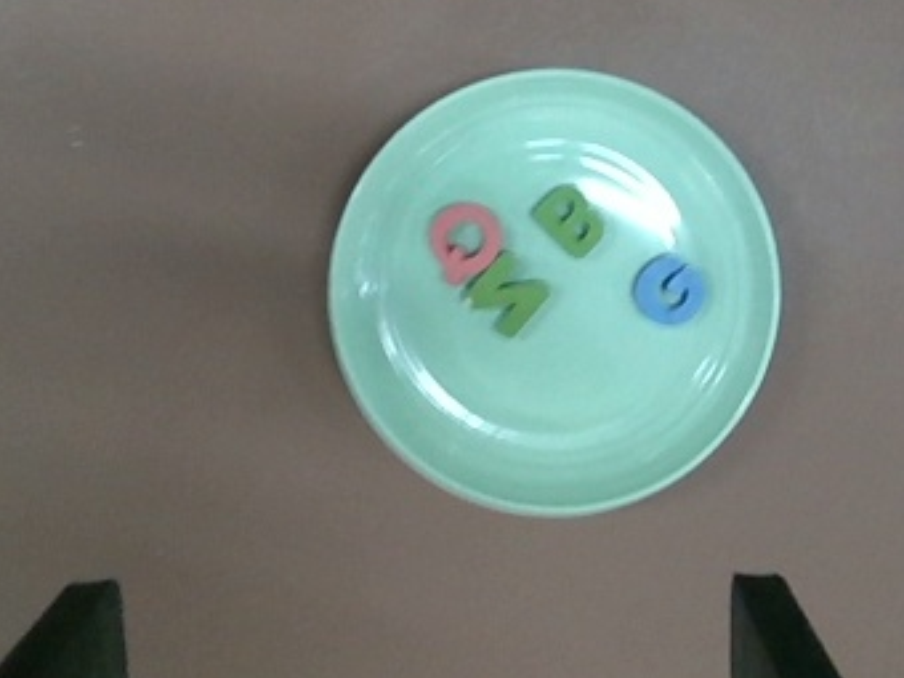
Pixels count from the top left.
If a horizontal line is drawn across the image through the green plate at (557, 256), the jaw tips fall below it.
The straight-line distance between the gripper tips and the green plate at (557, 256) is 312 millimetres.
